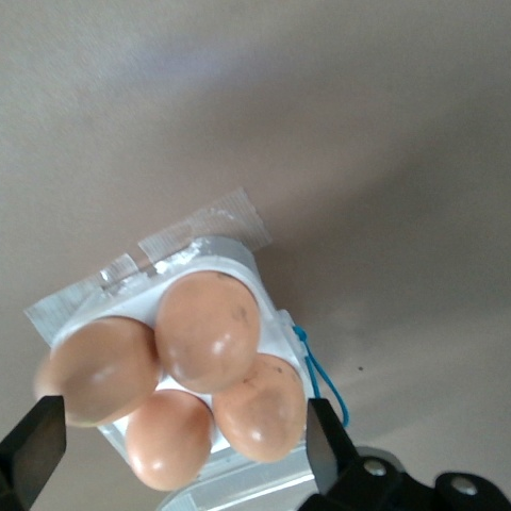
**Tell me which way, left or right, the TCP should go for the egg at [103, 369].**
left

